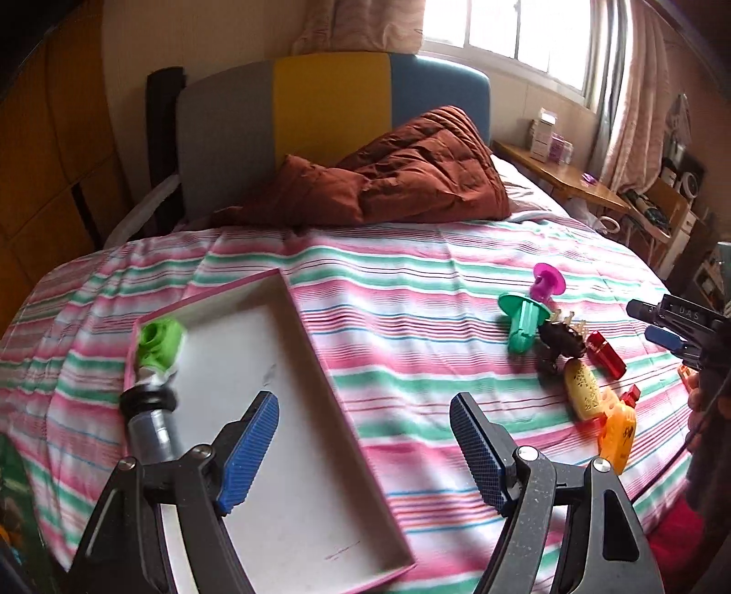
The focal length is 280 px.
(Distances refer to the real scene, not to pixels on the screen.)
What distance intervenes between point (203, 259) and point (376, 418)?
318mm

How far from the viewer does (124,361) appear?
0.242m

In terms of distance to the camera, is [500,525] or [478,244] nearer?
[500,525]

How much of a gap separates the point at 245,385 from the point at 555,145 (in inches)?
57.05

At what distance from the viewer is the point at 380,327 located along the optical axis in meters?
0.285

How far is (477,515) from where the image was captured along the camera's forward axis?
15.9 cm

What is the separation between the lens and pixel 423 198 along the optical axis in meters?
0.399

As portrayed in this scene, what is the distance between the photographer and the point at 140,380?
0.198 m

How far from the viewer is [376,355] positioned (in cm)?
24.9

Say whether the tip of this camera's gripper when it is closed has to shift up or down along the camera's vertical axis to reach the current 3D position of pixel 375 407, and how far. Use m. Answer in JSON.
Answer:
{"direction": "down", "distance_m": 0.036}

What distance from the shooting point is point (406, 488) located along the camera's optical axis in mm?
176

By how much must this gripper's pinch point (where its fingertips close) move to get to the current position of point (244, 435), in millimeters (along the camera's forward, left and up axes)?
(-50, 38, -3)

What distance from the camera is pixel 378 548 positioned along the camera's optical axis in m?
0.145

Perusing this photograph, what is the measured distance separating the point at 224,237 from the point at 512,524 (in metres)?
0.465

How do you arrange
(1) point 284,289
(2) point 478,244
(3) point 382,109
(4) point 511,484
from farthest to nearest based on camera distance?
1. (3) point 382,109
2. (2) point 478,244
3. (1) point 284,289
4. (4) point 511,484

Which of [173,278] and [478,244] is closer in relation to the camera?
[173,278]

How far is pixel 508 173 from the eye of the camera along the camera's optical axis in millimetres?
588

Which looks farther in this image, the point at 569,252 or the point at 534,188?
the point at 534,188

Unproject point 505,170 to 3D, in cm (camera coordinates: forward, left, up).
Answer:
(59.5, -37.4, 39.1)

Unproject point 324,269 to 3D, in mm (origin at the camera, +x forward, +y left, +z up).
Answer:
(329, 46, 59)

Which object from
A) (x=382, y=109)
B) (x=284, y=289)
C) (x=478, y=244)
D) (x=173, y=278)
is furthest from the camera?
(x=382, y=109)

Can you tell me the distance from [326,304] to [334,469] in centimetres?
17.0

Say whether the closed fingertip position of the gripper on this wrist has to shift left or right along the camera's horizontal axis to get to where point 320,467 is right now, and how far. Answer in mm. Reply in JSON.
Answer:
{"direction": "left", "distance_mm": 31}

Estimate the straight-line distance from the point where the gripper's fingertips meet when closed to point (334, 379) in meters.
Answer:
0.115

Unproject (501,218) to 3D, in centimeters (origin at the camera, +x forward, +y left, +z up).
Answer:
(48.1, -27.4, 19.9)

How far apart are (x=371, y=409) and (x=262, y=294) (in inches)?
6.85

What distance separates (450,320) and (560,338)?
0.408 ft
